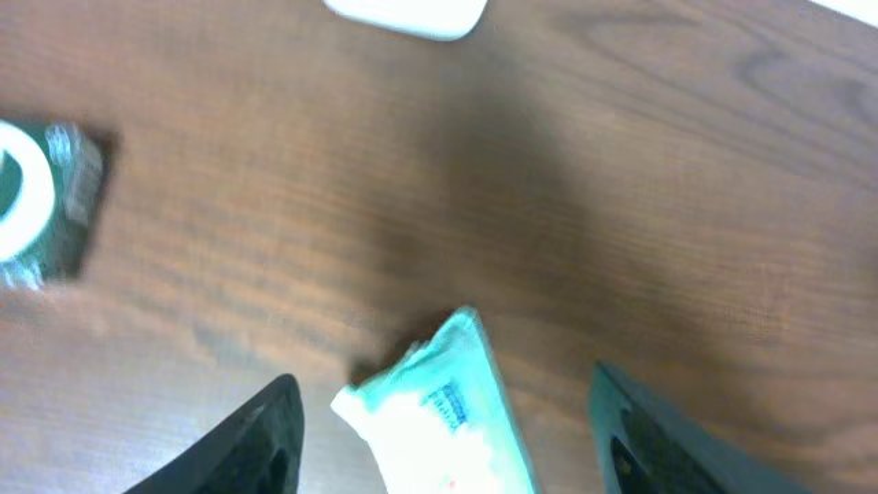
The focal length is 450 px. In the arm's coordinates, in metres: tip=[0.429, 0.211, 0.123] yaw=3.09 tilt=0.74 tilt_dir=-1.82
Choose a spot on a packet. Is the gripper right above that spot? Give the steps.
Packet: pixel (428, 412)
Going straight down, the gripper lands at: (394, 393)
Error right in the picture ~ 0.014 m
Error up in the picture ~ -0.007 m
Picture right, in the arm's axes = (cos(yaw), sin(yaw)) = (cos(3.09), sin(3.09)) = (-0.999, 0.052)
Picture up, in the arm's axes = (-sin(yaw), cos(yaw)) = (-0.052, -0.999)
Move = error right * picture right + error up * picture up = 0.014 * (-0.999, 0.052) + (-0.007) * (-0.052, -0.999) = (-0.014, 0.008) m
Goal = tip + move = (0.429, 0.211) + (-0.014, 0.008) = (0.415, 0.219) m
Distance to move = sqrt((-0.014)**2 + 0.008**2) = 0.016 m
Lined up (within 0.02 m)? 0.016 < 0.02, so yes
